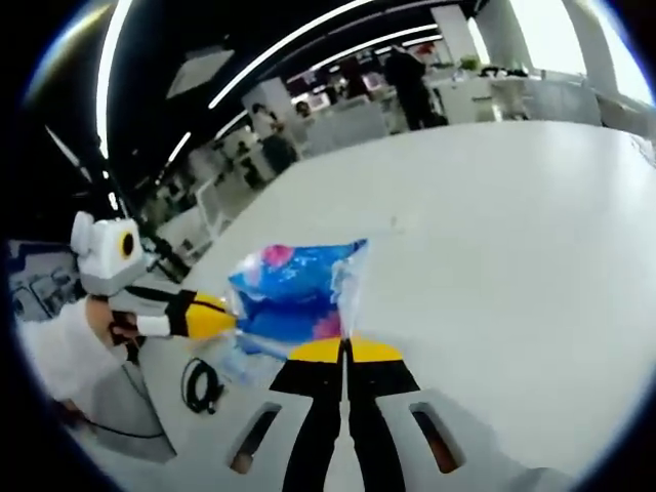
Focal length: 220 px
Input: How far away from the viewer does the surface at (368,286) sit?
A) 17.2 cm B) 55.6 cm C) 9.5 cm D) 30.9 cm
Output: D) 30.9 cm
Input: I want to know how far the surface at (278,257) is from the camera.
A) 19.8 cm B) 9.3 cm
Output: A) 19.8 cm
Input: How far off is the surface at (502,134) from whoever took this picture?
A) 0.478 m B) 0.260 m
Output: A) 0.478 m
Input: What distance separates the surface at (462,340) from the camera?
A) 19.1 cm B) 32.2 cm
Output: A) 19.1 cm
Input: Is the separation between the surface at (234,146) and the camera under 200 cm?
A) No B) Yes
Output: A) No
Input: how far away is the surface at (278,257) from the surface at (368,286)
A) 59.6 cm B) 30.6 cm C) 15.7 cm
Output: C) 15.7 cm
